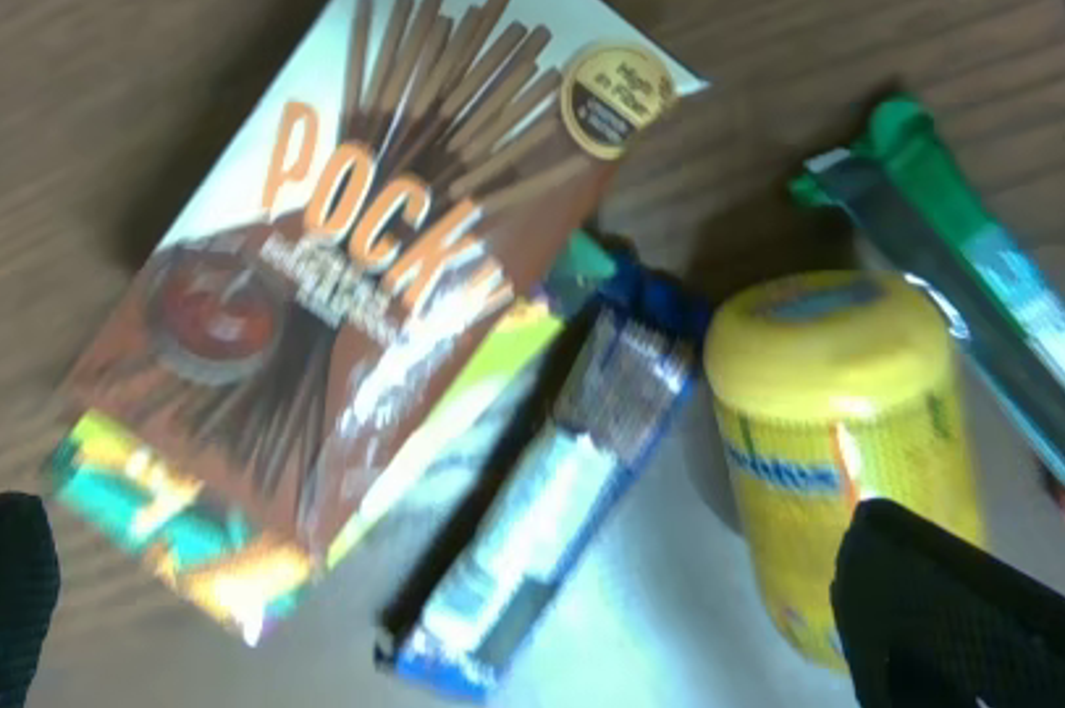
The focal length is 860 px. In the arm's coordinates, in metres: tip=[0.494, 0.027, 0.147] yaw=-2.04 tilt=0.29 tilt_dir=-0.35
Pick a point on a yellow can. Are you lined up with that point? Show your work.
Yellow can: pixel (830, 352)
Spot straight below the gripper: (447, 324)
Error right in the picture: about 0.086 m
Error up in the picture: about -0.007 m
Picture right, in the arm's axes = (cos(yaw), sin(yaw)) = (cos(-2.04), sin(-2.04)) = (-0.452, -0.892)
Picture up, in the arm's axes = (-sin(yaw), cos(yaw)) = (0.892, -0.452)
Move = error right * picture right + error up * picture up = 0.086 * (-0.452, -0.892) + (-0.007) * (0.892, -0.452) = (-0.045, -0.074) m
Target = tip + move = (0.494, 0.027) + (-0.045, -0.074) = (0.449, -0.047) m
Length of the move = sqrt((-0.045)^2 + (-0.074)^2) = 0.087 m
Lined up (within 0.02 m)? 0.087 >= 0.02, so no
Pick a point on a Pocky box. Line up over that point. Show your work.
Pocky box: pixel (410, 177)
Spot straight below the gripper: (447, 324)
Error right in the picture: about -0.009 m
Error up in the picture: about 0.033 m
Picture right, in the arm's axes = (cos(yaw), sin(yaw)) = (cos(-2.04), sin(-2.04)) = (-0.452, -0.892)
Picture up, in the arm's axes = (-sin(yaw), cos(yaw)) = (0.892, -0.452)
Move = error right * picture right + error up * picture up = -0.009 * (-0.452, -0.892) + 0.033 * (0.892, -0.452) = (0.034, -0.007) m
Target = tip + move = (0.494, 0.027) + (0.034, -0.007) = (0.528, 0.020) m
Length of the move = sqrt(0.034^2 + (-0.007)^2) = 0.035 m
Lined up before the move (within 0.02 m)? 0.035 >= 0.02, so no
